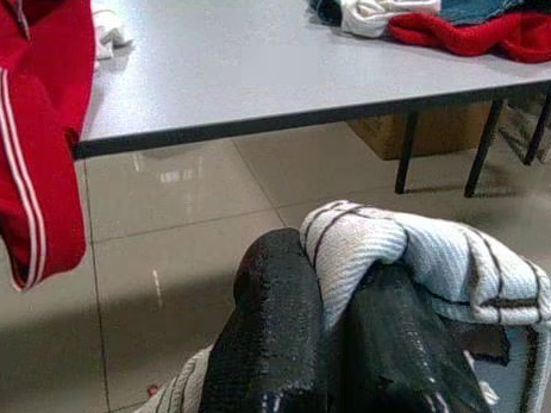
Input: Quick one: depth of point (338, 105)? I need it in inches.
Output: Approx. 17.8 in
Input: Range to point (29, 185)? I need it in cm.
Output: Approx. 30.3 cm
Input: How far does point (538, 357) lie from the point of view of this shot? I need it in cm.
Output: Approx. 8.9 cm
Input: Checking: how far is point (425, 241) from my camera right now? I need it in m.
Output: Approx. 0.079 m
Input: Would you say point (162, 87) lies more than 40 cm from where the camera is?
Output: Yep
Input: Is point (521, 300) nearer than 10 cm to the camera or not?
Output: Yep
